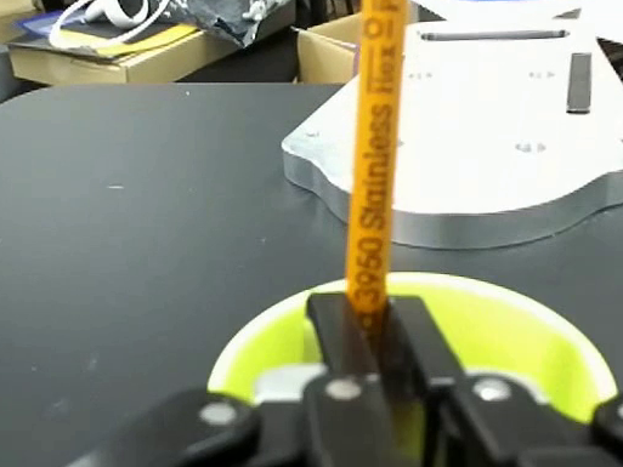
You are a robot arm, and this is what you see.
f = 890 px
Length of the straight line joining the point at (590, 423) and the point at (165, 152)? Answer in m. Approx. 0.448 meters.
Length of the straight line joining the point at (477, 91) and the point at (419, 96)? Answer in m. Approx. 0.033 meters.
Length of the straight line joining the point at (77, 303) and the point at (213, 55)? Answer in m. Approx. 1.201 meters.
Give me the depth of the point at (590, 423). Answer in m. Approx. 0.130 meters.
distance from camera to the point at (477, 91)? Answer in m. Approx. 0.536 meters.
